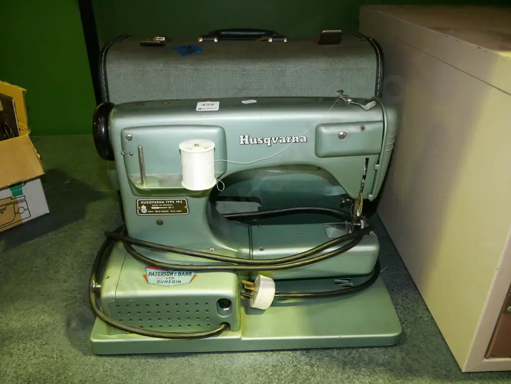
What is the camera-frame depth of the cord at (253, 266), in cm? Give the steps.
Edge pixels: (88, 287), (379, 268)
Actual size parallel to the image plane ≈ 39.8 cm
Apparent size = √((379 - 88)² + (287 - 268)²) = 292 px
Focal length ≈ 440 px
Distance from the camera = focal length · actual size / apparent size = 440 · 39.8 / 292 = 60.0 cm
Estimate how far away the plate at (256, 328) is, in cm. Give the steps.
Edge pixels: (96, 354), (395, 309)
Actual size parallel to the image plane ≈ 43.6 cm
Apparent size = √((395 - 96)² + (354 - 309)²) = 302 px
Distance from the camera = focal length · actual size / apparent size = 440 · 43.6 / 302 = 63.5 cm
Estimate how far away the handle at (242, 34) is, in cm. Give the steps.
Edge pixels: (198, 37), (285, 36)
Actual size parallel to the image plane ≈ 14.0 cm
Apparent size = √((285 - 198)² + (37 - 36)²) = 87 px
Distance from the camera = focal length · actual size / apparent size = 440 · 14.0 / 87 = 70.8 cm
